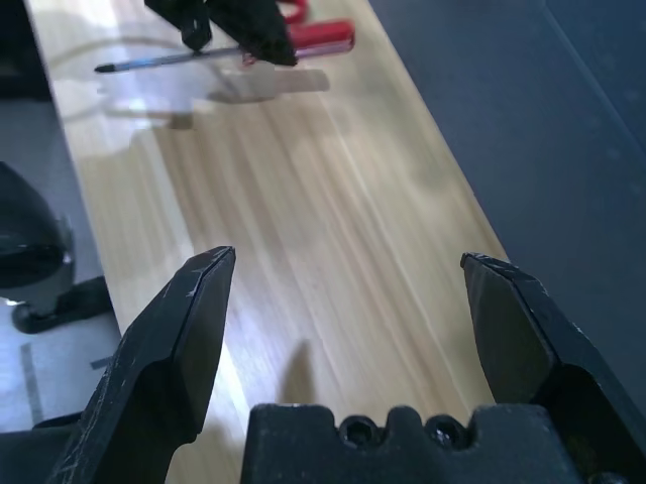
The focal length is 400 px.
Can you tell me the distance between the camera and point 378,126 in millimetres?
344

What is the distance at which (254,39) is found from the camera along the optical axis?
24.8 centimetres

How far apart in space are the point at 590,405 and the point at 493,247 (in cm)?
28.0

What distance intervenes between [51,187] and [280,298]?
0.772 metres

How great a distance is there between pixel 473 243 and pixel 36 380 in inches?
29.33

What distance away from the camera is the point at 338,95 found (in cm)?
34.4

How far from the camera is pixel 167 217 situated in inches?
10.30

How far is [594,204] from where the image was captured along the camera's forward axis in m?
0.258

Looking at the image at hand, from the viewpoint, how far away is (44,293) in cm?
51.8

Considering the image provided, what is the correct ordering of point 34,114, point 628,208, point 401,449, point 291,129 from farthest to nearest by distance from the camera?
point 34,114, point 291,129, point 628,208, point 401,449

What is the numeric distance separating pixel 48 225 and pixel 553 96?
473mm

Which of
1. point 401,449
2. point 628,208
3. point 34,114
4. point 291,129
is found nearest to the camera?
point 401,449

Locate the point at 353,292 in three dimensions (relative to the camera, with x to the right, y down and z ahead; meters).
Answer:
(0.025, 0.037, 0.280)

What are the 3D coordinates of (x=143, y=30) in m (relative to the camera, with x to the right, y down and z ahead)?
(-0.135, -0.164, 0.310)

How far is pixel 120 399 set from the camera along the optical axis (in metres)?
0.071

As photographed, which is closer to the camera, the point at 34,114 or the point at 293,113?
the point at 293,113

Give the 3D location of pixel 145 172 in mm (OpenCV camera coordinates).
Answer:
(-115, -45, 269)

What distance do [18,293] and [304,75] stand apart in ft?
1.424

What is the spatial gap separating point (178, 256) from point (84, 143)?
0.328 feet

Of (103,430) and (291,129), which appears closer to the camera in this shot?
(103,430)

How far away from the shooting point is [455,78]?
1.073 feet

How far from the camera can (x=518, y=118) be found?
28.8 cm
